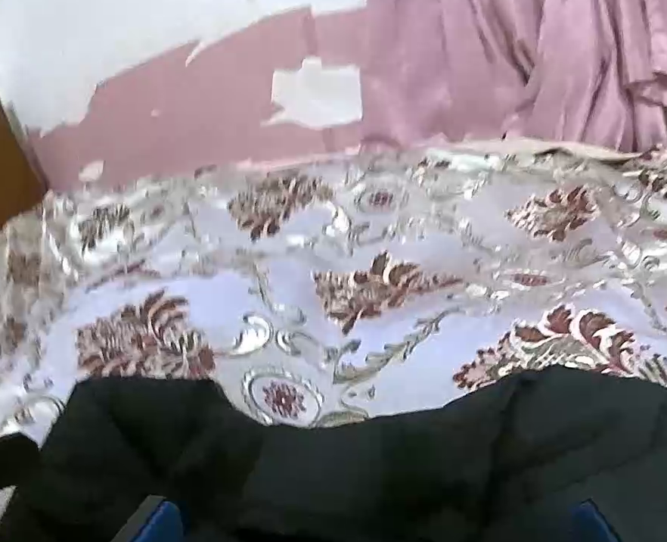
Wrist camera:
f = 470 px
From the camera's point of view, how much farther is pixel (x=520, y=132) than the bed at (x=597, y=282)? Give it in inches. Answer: 18.7
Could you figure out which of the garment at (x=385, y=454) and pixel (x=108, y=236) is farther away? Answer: pixel (x=108, y=236)
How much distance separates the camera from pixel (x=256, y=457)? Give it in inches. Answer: 12.3
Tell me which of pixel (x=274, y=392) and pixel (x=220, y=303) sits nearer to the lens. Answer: pixel (x=274, y=392)
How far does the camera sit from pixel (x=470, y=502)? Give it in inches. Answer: 9.0
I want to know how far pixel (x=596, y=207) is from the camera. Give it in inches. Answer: 23.1
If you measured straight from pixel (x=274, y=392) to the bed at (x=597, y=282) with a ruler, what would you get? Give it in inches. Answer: 13.1
